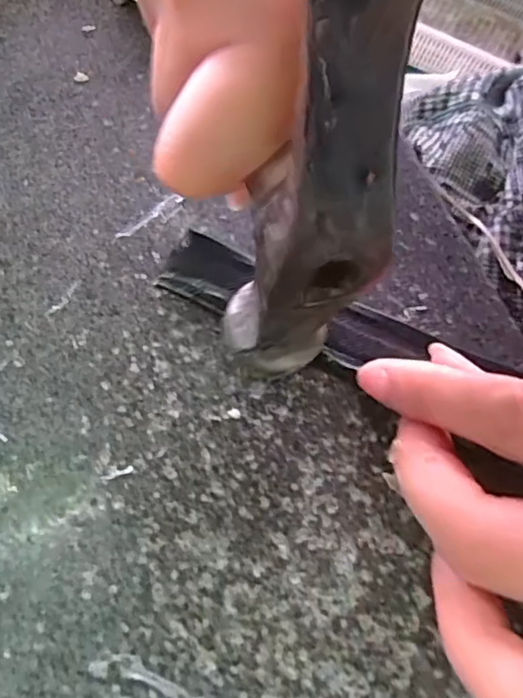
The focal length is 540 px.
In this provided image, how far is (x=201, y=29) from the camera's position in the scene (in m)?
0.096

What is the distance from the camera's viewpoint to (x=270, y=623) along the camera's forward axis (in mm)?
159

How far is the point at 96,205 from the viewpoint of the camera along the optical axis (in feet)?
0.593

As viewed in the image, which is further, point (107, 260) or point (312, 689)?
point (107, 260)

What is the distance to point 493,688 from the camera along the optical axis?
0.397ft

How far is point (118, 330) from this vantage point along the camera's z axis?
171mm

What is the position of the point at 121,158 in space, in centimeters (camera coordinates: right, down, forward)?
(-5.3, -7.2, 18.7)

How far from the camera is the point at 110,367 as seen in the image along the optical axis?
0.550 ft

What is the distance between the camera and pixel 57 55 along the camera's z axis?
0.646 feet

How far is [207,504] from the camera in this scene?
0.163 meters

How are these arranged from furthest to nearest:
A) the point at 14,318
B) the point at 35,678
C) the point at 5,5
the point at 5,5, the point at 14,318, the point at 35,678

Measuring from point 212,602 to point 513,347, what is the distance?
11.8 cm

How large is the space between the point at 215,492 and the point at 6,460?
0.060 m

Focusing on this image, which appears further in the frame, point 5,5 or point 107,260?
point 5,5

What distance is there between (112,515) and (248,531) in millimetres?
37

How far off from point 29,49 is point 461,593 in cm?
22.9

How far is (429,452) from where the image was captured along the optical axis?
5.82 inches

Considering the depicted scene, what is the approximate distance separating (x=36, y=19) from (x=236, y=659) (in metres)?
0.239

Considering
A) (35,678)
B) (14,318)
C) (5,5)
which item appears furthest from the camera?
(5,5)

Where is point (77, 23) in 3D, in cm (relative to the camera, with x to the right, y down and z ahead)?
(-7.9, -14.1, 20.3)

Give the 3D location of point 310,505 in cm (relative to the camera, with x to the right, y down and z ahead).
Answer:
(1.2, 4.1, 16.7)

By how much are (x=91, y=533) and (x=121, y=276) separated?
2.98 inches
